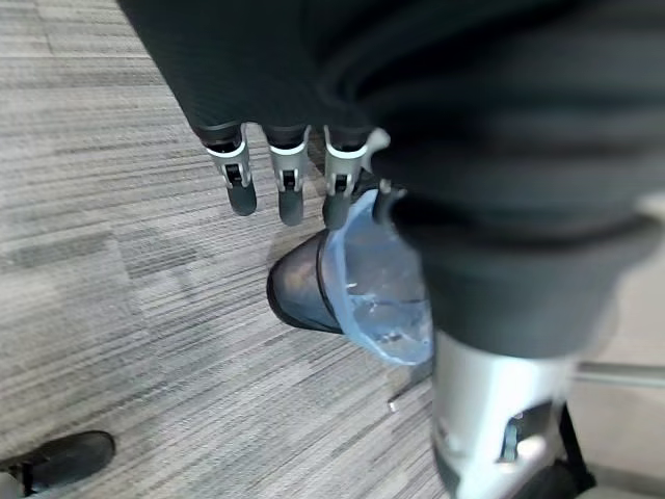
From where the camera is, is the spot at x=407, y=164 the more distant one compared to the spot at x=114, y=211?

No.

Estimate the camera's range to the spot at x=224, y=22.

Roughly 2.4 inches.

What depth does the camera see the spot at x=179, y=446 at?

It's about 20.5 inches away.

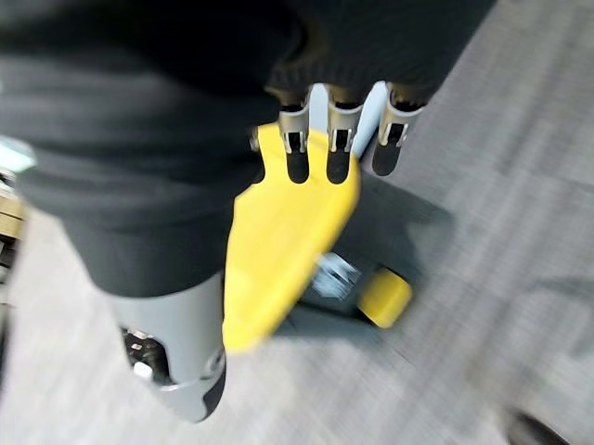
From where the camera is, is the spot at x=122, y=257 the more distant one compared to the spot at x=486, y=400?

No.

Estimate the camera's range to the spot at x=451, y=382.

Roughly 21.9 inches.

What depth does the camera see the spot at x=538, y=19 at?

It's about 26.6 inches away.

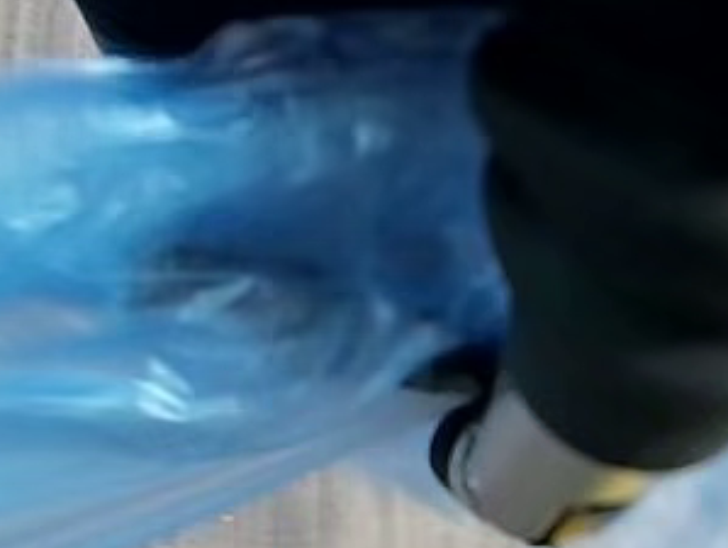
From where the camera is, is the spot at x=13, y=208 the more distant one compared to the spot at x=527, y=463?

Yes.

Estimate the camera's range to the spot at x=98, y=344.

Roughly 5.3 inches.

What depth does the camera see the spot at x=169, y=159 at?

It's about 4.9 inches away.

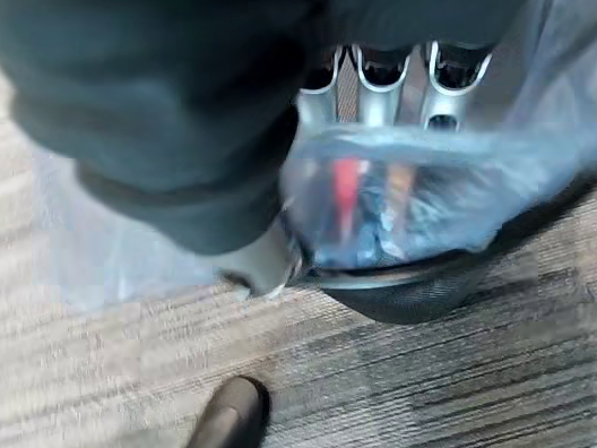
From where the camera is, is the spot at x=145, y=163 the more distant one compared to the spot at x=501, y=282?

No.

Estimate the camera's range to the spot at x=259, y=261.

Roughly 4.4 inches.

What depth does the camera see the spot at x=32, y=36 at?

It's about 1.7 inches away.

